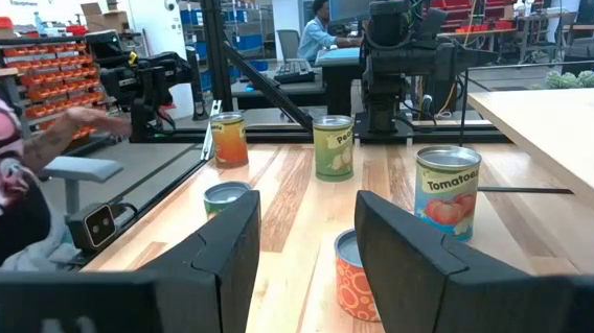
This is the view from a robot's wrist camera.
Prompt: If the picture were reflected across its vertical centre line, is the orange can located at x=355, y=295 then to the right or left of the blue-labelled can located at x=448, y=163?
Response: right

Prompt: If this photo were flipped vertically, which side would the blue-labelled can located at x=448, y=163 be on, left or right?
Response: right

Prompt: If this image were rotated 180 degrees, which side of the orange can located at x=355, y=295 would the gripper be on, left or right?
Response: right

